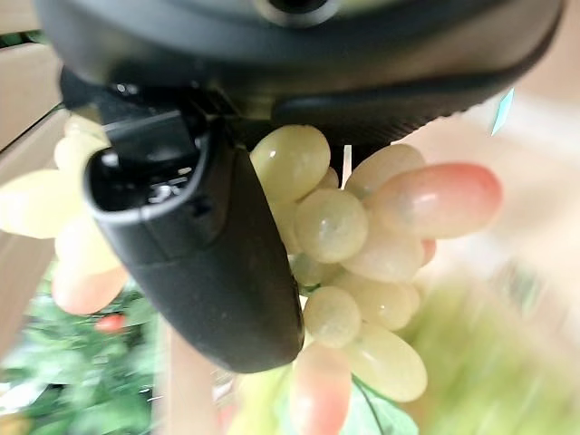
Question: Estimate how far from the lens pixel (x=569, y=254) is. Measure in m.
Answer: 0.130 m.

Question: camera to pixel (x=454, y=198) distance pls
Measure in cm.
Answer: 7.0 cm.

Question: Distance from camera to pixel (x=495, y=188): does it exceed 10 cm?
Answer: No.

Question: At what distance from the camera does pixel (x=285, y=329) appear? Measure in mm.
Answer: 84 mm.

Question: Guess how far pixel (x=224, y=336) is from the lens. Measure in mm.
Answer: 75 mm.

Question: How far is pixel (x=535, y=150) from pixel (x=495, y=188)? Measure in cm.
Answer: 11.5 cm.

